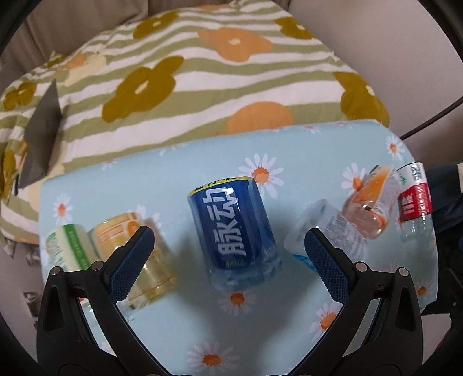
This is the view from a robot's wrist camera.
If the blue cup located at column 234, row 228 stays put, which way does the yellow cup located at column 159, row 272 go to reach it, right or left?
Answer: Right
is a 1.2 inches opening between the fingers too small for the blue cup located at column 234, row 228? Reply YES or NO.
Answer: YES
